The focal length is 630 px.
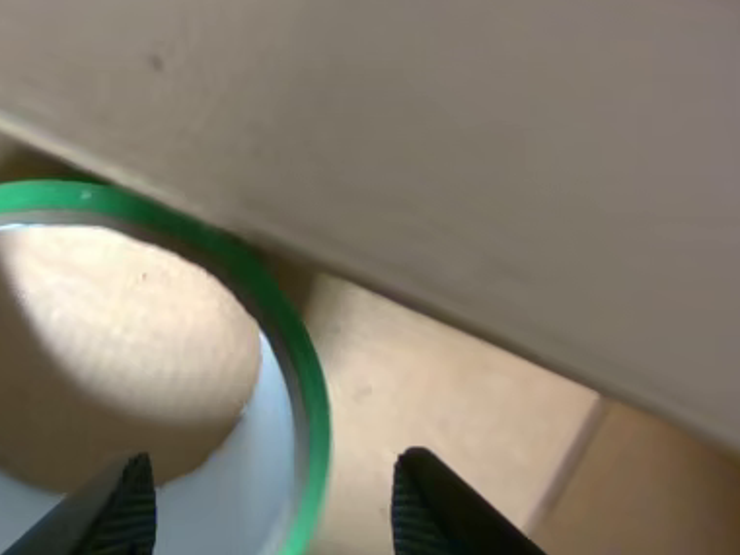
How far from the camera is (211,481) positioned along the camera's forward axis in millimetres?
144

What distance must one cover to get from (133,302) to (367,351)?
5.8 cm

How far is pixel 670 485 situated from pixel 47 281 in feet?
0.490

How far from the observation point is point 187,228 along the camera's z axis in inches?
3.69

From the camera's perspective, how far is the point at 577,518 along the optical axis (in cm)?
17.4

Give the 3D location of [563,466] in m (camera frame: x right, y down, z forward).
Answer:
(0.051, 0.051, 0.182)

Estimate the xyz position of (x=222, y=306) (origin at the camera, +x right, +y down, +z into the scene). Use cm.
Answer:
(-3.5, 0.7, 14.7)

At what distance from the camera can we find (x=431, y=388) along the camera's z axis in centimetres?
16.7

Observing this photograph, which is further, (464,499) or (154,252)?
(154,252)

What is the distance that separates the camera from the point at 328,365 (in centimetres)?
15.7

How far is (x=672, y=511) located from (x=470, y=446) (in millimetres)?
46

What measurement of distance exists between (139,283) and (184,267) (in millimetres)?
11

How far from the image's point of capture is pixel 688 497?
0.152 metres

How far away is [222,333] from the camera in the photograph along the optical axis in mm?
148

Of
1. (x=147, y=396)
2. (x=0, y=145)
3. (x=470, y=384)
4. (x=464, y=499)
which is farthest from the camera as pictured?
(x=470, y=384)

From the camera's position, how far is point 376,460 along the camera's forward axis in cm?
16.7

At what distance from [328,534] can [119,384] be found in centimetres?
6.8

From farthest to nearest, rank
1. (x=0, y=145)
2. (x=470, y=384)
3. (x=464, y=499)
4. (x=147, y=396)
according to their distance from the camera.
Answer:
(x=470, y=384), (x=147, y=396), (x=0, y=145), (x=464, y=499)

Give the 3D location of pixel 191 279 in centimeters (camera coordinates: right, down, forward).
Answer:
(-4.2, 0.0, 14.4)

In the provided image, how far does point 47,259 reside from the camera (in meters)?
0.133

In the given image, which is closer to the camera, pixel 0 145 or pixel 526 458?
pixel 0 145

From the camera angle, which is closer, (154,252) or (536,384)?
(154,252)

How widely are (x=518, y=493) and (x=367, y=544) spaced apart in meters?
0.044
